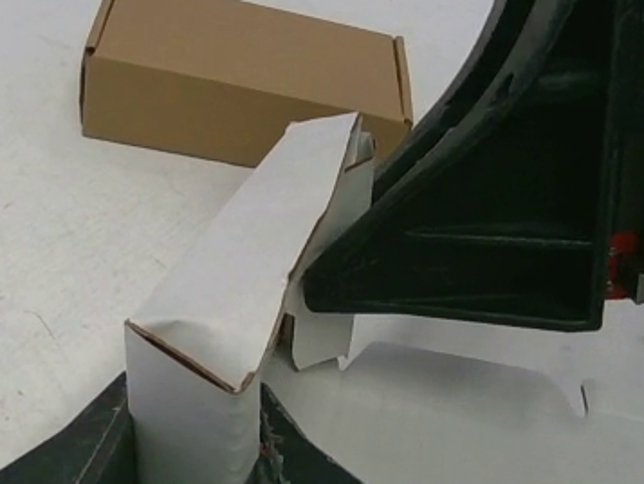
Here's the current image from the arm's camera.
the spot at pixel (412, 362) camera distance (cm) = 35.5
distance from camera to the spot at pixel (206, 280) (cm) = 12.5
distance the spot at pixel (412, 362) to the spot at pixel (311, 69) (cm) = 17.4
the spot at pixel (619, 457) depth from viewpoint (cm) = 35.4
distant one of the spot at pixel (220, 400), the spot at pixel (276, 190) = spot at pixel (276, 190)
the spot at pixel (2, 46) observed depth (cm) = 43.5
